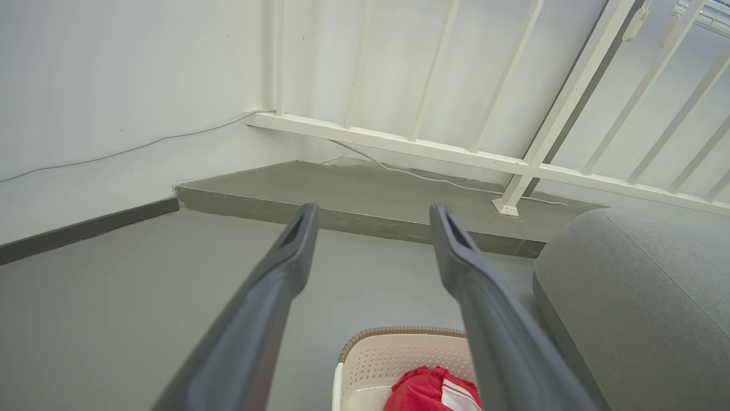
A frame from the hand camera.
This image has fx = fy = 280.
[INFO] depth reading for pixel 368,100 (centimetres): 98.6
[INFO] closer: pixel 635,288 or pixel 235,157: pixel 635,288
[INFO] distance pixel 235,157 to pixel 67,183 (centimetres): 36.4
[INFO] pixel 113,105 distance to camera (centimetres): 54.4
